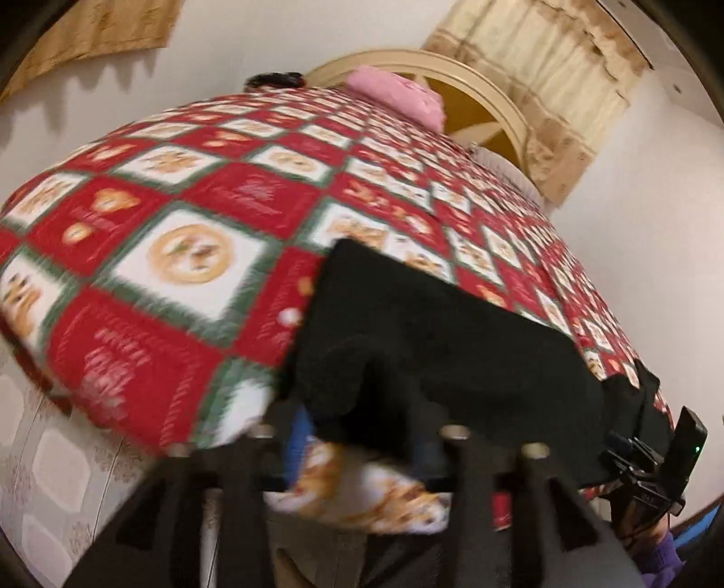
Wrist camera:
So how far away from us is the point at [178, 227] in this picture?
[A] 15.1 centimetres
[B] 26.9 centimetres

[A] 15.1 centimetres

